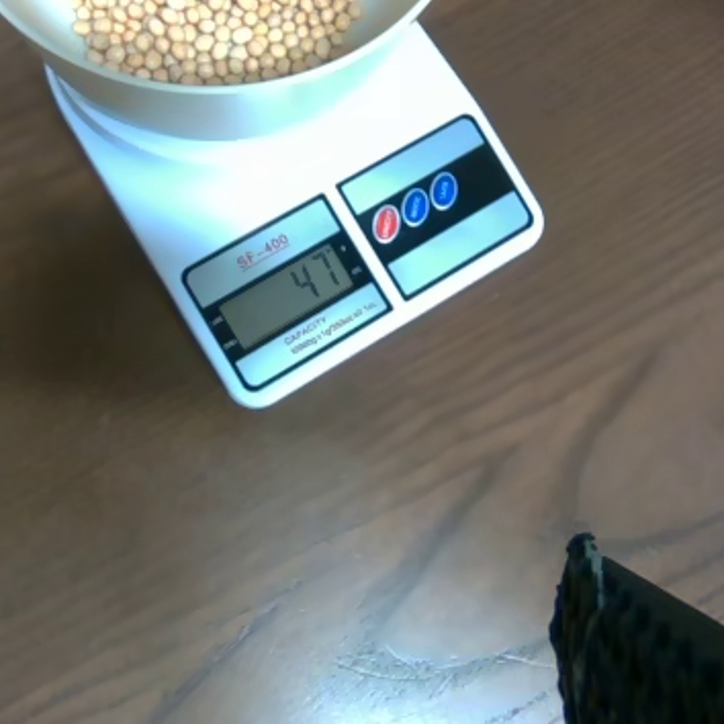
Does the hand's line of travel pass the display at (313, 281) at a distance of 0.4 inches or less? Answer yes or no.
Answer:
no
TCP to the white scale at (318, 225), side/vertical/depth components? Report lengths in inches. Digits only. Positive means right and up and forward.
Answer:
[+0.7, +0.0, +7.7]
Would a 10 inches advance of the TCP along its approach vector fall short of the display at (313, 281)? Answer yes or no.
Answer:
no
